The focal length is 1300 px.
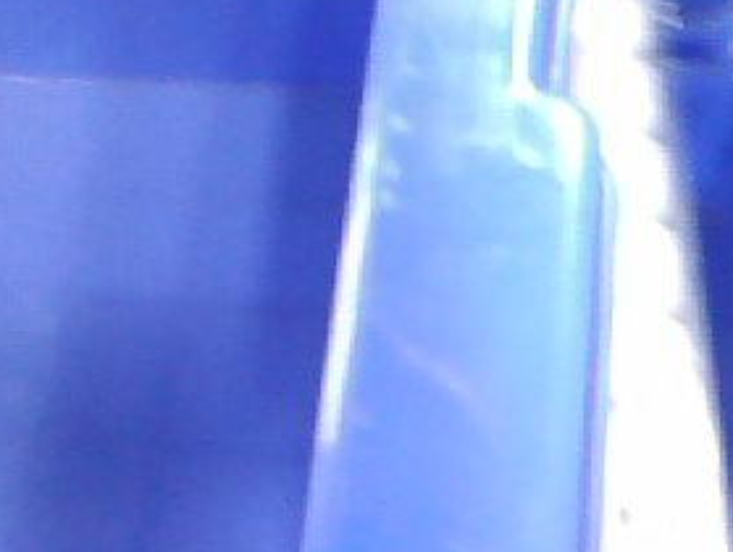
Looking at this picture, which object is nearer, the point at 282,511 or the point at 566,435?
the point at 566,435

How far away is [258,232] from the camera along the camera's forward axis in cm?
30.4

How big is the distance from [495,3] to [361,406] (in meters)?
0.041

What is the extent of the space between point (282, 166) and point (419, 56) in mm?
195

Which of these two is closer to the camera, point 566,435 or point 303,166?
point 566,435

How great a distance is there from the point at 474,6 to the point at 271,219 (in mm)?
189

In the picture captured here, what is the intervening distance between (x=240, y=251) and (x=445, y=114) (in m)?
0.191

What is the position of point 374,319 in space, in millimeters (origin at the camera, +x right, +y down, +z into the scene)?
(1, 4, 110)

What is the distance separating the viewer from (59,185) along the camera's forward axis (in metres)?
0.309

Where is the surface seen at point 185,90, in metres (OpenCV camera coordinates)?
(-0.043, -0.044, 0.310)

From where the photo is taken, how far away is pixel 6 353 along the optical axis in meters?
0.293

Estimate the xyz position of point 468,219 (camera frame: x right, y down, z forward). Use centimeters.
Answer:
(0.9, -0.5, 11.4)

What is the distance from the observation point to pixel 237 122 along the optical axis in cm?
31.1

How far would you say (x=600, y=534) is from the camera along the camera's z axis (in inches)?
4.01

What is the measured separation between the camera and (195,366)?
0.291 metres

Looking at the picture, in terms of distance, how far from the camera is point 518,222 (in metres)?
0.113

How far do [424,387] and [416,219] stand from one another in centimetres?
1.6

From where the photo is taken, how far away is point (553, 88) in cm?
11.9

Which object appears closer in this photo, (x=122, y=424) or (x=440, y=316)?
(x=440, y=316)

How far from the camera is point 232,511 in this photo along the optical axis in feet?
0.908
